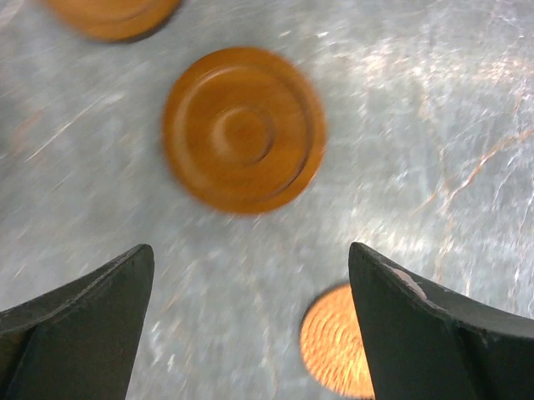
<question>Must the jaws be moved left so they line up with the lighter copper coaster near column 331, row 343?</question>
<answer>no</answer>
<question>distance from camera to the lighter copper coaster near column 331, row 343 (cm)?</question>
<answer>27.6 centimetres</answer>
